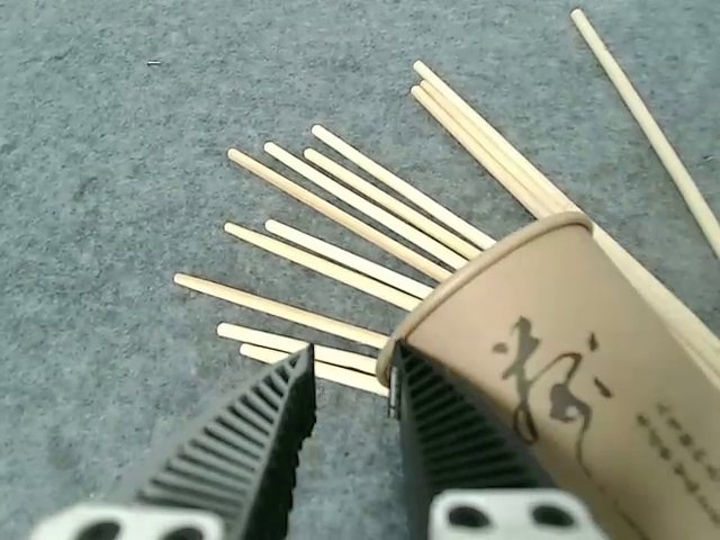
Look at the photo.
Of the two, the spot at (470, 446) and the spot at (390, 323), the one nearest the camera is the spot at (470, 446).
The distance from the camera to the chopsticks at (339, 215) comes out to 22.4 centimetres.
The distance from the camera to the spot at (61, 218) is 25.1 centimetres.
